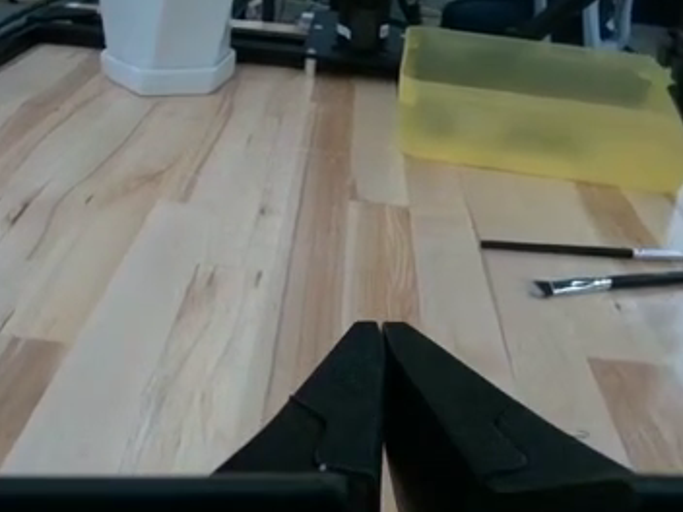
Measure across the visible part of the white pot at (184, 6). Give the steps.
True span ≈ 11.7 cm
Edges: (101, 6), (229, 6)
Apparent span = 229 − 101 = 128 px
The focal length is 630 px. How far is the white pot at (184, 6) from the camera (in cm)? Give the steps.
Distance = focal length × true span ÷ apparent span = 630 × 11.7 ÷ 128 = 57.6 cm
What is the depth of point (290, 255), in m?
0.393
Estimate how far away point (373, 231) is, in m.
0.424
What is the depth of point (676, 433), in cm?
29.5
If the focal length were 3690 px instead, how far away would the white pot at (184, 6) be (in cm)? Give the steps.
Distance = focal length × true span ÷ apparent span = 3690 × 11.7 ÷ 128 = 337.3 cm
